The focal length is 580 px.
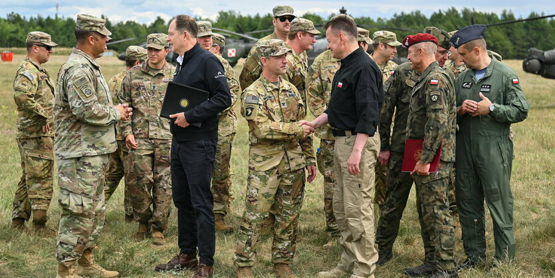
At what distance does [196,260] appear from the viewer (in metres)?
5.57

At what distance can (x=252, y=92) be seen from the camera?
16.4 feet

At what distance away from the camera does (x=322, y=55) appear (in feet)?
21.6

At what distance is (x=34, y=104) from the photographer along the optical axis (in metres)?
6.47

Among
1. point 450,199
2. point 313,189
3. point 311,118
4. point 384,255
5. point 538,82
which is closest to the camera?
point 384,255

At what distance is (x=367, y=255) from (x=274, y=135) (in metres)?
1.32

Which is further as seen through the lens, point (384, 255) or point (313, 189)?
point (313, 189)

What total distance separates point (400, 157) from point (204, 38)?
3.12m

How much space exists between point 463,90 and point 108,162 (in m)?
3.30

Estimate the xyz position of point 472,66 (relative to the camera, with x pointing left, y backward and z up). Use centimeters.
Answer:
(-178, -525, 66)

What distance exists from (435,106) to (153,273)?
118 inches

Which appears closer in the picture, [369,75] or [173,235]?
[369,75]

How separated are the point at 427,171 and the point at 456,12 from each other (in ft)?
252

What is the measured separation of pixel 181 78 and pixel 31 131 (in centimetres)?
244

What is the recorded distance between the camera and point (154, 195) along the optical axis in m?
6.59

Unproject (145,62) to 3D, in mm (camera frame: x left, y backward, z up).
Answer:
(1514, -6609, 879)

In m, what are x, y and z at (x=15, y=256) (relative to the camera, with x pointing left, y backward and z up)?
(2.64, -5.82, -1.18)

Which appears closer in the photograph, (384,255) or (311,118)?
(384,255)

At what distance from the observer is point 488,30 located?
214 feet

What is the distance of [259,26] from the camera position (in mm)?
76188

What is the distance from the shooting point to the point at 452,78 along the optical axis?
18.1 ft

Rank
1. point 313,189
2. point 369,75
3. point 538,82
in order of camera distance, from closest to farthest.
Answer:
1. point 369,75
2. point 313,189
3. point 538,82

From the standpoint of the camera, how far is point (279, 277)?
5301mm
